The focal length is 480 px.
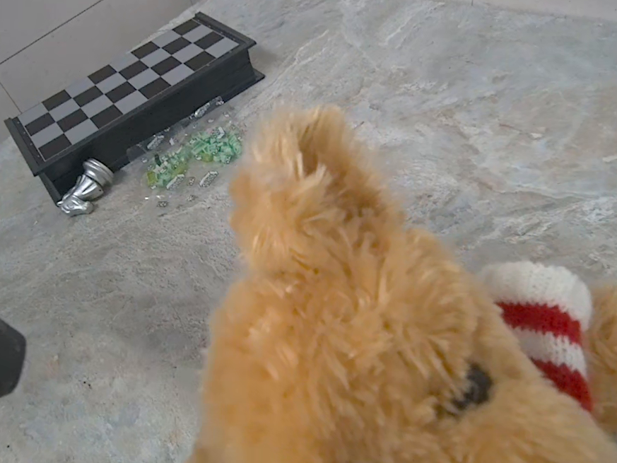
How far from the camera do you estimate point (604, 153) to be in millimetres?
366

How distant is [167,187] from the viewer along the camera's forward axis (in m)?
0.432

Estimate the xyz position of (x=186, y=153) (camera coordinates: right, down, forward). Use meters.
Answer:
(-0.118, -0.069, 0.453)

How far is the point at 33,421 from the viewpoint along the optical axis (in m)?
0.306

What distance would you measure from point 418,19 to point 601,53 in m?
0.187

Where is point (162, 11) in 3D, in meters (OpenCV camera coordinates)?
(-0.226, -0.311, 0.727)

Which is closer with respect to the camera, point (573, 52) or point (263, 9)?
point (573, 52)

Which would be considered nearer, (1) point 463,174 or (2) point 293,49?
(1) point 463,174

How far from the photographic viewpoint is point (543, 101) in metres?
0.416

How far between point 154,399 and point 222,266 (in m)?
0.103

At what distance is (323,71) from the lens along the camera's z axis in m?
0.510

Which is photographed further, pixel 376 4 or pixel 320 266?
pixel 376 4

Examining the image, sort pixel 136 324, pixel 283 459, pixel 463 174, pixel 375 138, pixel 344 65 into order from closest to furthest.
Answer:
pixel 283 459 → pixel 136 324 → pixel 463 174 → pixel 375 138 → pixel 344 65

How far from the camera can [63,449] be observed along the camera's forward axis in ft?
0.951

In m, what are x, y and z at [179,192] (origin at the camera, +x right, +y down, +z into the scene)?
(-0.118, -0.031, 0.426)

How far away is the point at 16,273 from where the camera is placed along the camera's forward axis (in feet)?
1.315

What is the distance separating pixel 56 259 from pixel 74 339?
0.091 metres

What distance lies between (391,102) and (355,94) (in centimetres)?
4.0

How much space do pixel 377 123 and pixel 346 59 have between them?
0.116 m

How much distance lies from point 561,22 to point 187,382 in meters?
0.468

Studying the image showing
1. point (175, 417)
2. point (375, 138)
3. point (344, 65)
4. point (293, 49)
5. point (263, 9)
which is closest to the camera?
point (175, 417)

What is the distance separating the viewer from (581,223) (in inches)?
12.93

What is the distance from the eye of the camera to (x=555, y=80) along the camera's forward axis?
1.408 ft
